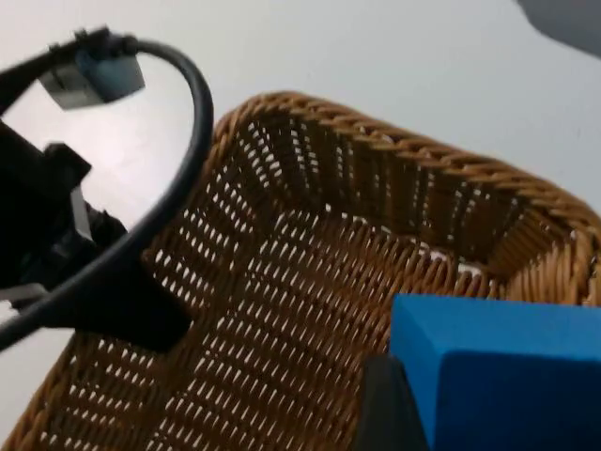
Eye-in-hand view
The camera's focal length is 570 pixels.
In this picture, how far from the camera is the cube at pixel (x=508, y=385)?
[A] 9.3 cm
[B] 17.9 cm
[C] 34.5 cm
A

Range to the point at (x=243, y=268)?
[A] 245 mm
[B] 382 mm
B

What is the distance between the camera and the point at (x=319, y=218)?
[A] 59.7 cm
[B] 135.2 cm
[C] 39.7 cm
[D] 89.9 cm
C

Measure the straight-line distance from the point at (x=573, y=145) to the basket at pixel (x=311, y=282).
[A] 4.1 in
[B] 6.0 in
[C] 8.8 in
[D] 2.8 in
C

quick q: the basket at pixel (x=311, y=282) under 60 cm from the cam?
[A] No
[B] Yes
B

